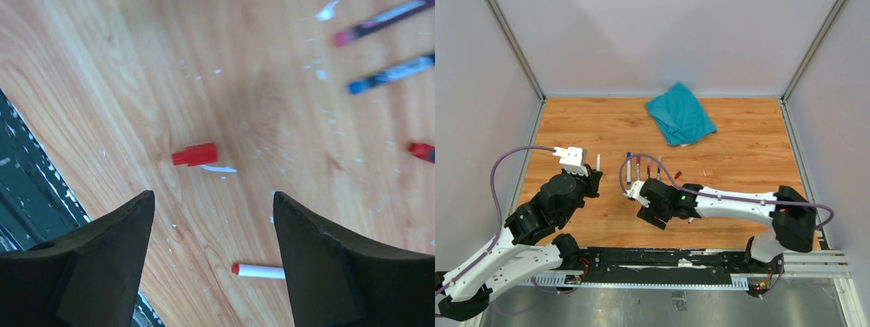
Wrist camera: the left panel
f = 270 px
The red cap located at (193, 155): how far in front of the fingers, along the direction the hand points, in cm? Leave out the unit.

5.0

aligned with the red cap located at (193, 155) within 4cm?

Yes

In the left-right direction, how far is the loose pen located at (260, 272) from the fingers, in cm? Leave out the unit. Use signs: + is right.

+4.7

